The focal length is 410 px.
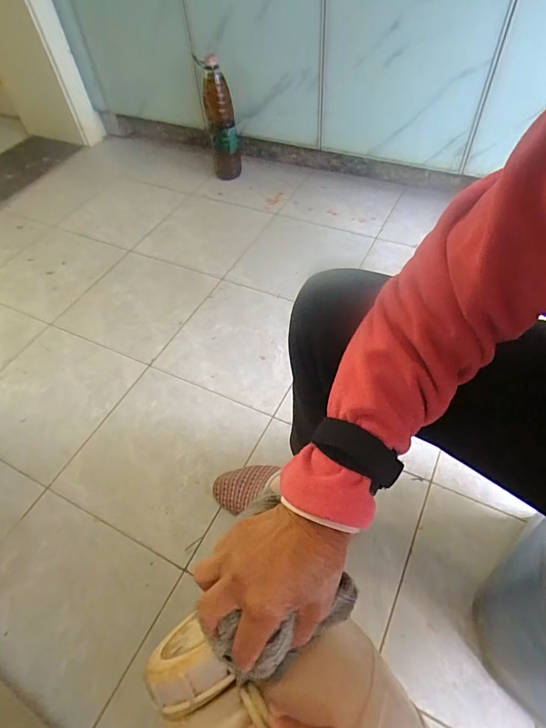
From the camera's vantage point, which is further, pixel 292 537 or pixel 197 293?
pixel 197 293

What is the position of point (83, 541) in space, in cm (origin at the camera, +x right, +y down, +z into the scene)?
(-31.6, 29.6, 69.1)

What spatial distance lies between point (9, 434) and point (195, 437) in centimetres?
38.3

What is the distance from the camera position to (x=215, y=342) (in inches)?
36.67

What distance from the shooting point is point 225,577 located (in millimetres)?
288

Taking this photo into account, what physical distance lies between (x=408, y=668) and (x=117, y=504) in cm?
51.9

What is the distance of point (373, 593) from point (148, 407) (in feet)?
1.744

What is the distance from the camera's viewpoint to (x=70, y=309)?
1056 millimetres

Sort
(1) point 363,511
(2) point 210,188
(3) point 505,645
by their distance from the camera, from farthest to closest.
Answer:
1. (2) point 210,188
2. (3) point 505,645
3. (1) point 363,511

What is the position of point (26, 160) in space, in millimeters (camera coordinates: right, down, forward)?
(-882, -726, 1479)

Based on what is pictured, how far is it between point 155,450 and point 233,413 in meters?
0.166

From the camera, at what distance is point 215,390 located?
862 mm

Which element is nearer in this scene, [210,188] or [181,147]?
[210,188]

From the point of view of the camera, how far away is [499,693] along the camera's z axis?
542mm

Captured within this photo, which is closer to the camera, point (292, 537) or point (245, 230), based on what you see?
point (292, 537)

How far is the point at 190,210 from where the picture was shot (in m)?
1.272

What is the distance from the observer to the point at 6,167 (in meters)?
1.467

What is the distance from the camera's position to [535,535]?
1.649 ft

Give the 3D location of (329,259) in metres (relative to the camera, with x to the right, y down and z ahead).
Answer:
(0.154, -0.284, 1.121)

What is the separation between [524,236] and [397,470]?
0.170 metres

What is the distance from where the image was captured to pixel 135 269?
1.130 meters

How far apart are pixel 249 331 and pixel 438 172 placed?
2.460 ft

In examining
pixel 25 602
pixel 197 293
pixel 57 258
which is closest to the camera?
pixel 25 602
